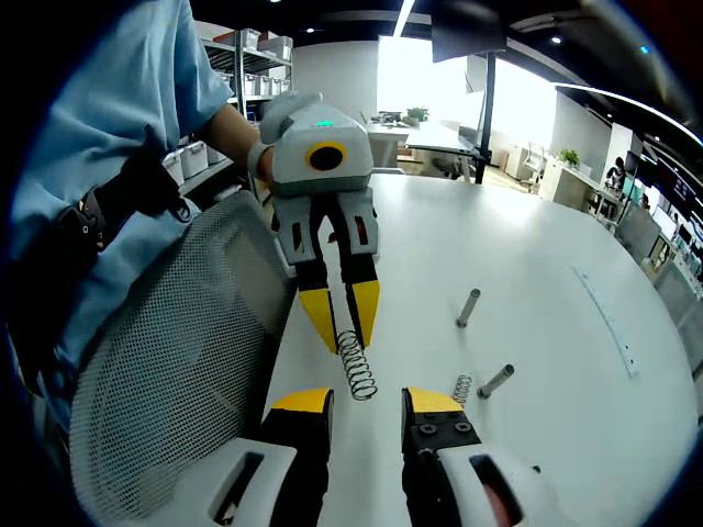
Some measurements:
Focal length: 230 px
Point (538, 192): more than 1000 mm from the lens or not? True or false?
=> true
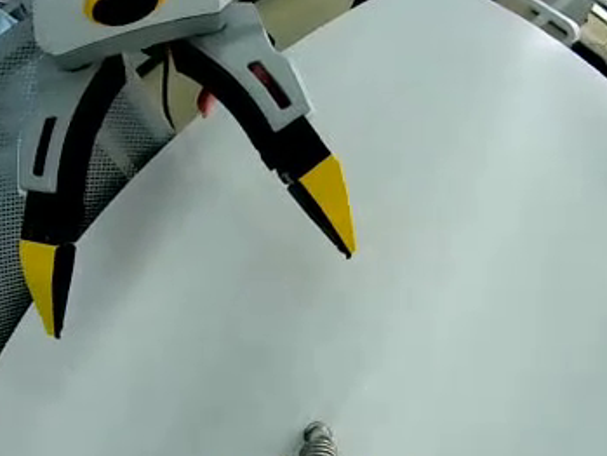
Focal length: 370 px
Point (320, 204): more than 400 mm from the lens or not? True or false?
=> false
